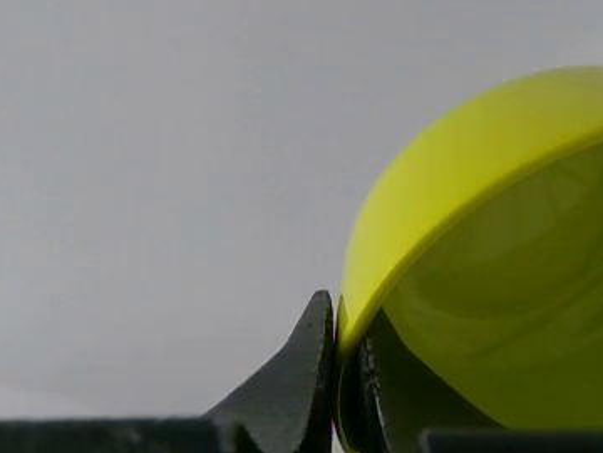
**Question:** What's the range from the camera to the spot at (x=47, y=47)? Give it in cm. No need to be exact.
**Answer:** 52 cm

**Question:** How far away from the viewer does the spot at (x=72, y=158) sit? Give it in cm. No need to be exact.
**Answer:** 62 cm

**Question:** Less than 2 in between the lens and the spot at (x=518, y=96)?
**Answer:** no

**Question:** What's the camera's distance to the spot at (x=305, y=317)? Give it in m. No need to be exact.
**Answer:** 0.13 m

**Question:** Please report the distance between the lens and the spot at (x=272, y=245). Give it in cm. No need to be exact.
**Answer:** 66 cm

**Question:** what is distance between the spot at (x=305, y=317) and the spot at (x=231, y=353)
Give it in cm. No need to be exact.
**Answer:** 74 cm

